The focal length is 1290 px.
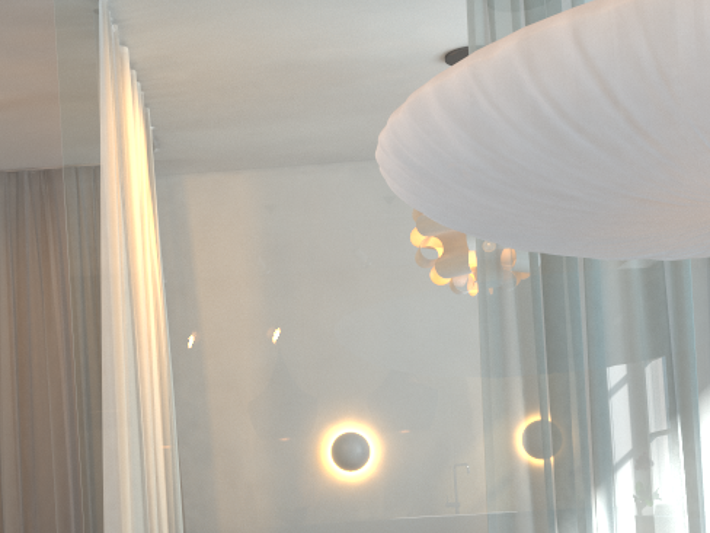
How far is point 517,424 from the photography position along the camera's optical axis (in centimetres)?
342

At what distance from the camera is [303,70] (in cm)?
357

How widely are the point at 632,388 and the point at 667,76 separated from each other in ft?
5.75

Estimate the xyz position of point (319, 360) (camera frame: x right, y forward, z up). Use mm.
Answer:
(-94, 3431, -247)

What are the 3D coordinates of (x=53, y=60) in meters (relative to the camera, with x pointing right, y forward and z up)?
(-1.17, 5.08, 0.80)

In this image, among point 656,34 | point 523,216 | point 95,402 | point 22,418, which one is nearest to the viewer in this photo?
point 656,34

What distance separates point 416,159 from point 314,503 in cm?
141

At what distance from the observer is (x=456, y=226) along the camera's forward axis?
2.52 meters

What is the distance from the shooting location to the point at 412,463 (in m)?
3.39

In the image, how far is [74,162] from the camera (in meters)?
3.50

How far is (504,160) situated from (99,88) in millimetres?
1749

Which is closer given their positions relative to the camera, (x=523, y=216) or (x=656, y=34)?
(x=656, y=34)

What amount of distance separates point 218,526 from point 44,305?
3303 millimetres

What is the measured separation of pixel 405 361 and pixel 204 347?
0.53m

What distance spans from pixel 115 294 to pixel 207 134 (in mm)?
495

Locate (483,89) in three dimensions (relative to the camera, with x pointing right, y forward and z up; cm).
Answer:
(18, 197, 25)

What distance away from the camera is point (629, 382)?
3.46 meters

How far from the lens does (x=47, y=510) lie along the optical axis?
6227mm

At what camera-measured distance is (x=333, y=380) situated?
3422mm

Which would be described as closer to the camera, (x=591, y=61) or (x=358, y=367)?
(x=591, y=61)

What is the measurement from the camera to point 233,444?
133 inches

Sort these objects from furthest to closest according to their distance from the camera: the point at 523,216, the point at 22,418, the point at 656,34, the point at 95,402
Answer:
1. the point at 22,418
2. the point at 95,402
3. the point at 523,216
4. the point at 656,34

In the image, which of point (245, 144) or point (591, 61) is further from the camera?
point (245, 144)
